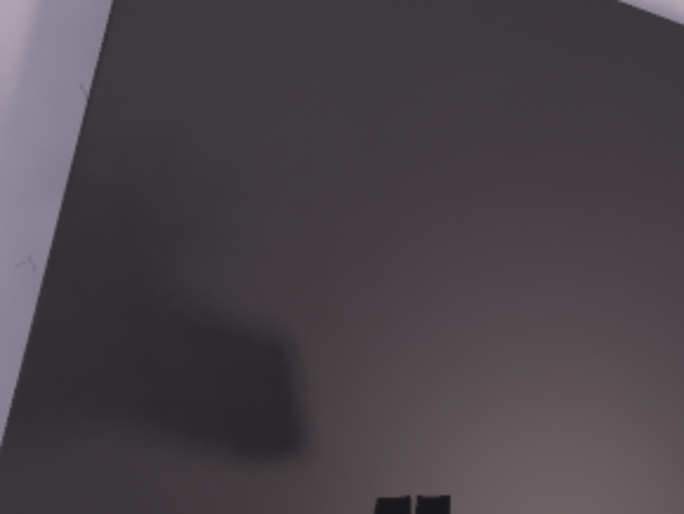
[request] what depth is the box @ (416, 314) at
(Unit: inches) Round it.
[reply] 8 in or so.
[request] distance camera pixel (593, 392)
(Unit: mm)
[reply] 203 mm, roughly.
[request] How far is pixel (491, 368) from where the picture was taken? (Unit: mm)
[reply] 200 mm, roughly.
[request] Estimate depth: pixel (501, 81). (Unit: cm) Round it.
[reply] Roughly 20 cm.
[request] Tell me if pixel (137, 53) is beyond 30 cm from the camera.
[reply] no
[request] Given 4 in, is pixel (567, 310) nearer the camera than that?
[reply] no
